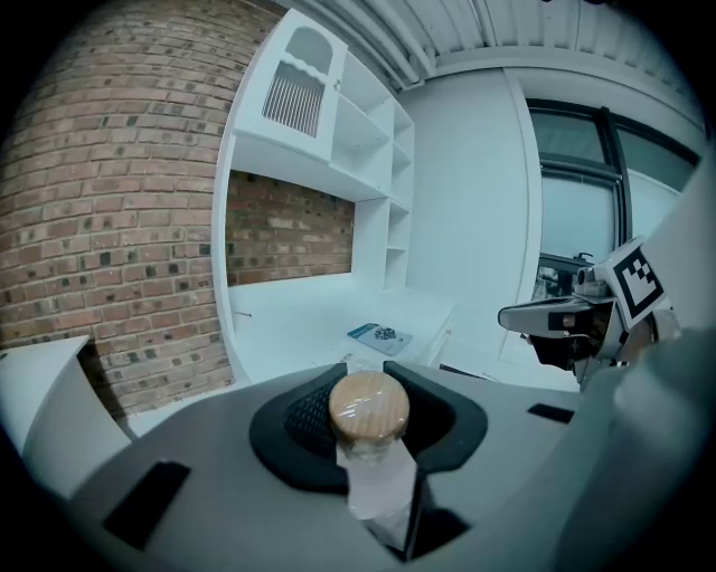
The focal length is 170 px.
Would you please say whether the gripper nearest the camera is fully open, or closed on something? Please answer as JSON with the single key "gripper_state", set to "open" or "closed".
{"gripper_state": "closed"}
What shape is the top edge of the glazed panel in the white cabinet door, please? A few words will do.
A rounded arch
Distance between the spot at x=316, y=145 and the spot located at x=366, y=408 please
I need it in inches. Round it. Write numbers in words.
twenty-four inches
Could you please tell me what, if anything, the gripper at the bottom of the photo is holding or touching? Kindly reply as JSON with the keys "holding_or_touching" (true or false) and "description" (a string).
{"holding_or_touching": true, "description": "an object with a round, light wood-coloured top and a pale, shiny part below it"}
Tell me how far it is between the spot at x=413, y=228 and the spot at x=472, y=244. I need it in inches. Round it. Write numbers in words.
seventeen inches
